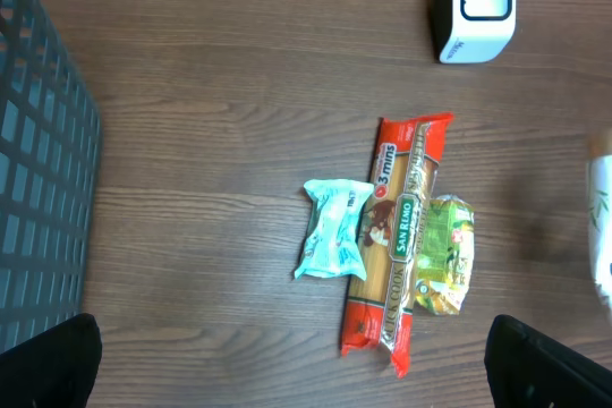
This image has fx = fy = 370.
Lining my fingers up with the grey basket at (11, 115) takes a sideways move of 19.3 centimetres to the left.
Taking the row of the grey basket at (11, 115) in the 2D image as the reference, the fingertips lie below it.
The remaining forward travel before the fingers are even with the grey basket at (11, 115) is 18.5 centimetres.
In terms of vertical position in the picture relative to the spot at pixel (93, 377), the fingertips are further up.
